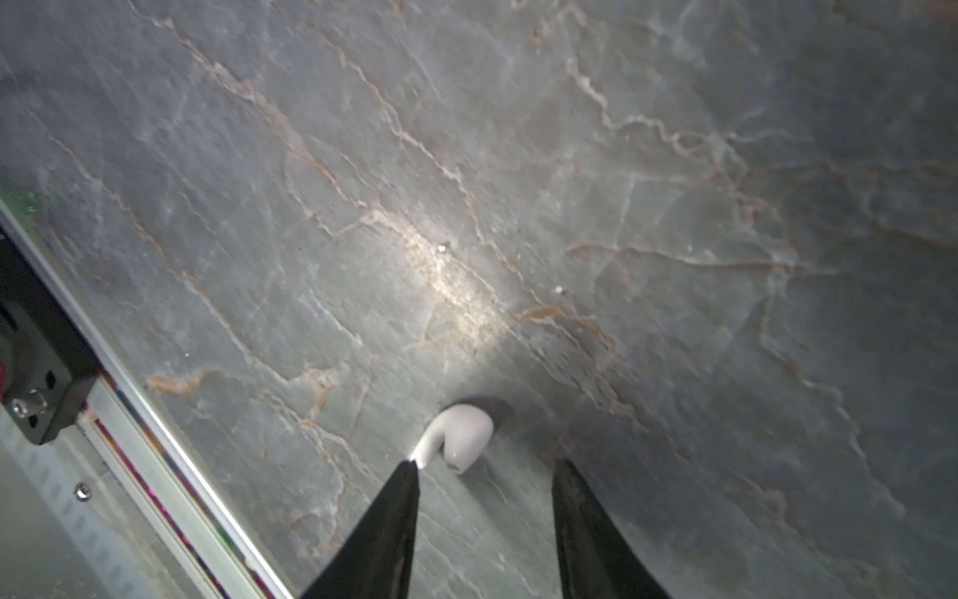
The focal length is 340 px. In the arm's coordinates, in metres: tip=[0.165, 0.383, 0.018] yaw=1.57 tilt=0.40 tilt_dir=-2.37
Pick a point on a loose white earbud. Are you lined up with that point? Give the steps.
Loose white earbud: at (459, 436)
Where the gripper would land: (491, 464)
Offset right in the picture ~ -0.008 m
Offset up in the picture ~ 0.011 m
Picture right, in the arm's axes = (cos(yaw), sin(yaw)) = (cos(1.57), sin(1.57)) = (0.001, 1.000)
Picture up, in the arm's axes = (-sin(yaw), cos(yaw)) = (-1.000, 0.001)
Move = offset right * picture right + offset up * picture up = -0.008 * (0.001, 1.000) + 0.011 * (-1.000, 0.001) = (-0.011, -0.008) m
New position = tip + move = (0.165, 0.383) + (-0.011, -0.008) = (0.154, 0.375) m
Distance to move = sqrt((-0.011)**2 + (-0.008)**2) = 0.014 m
Lined up (within 0.02 m)? 0.014 < 0.02, so yes
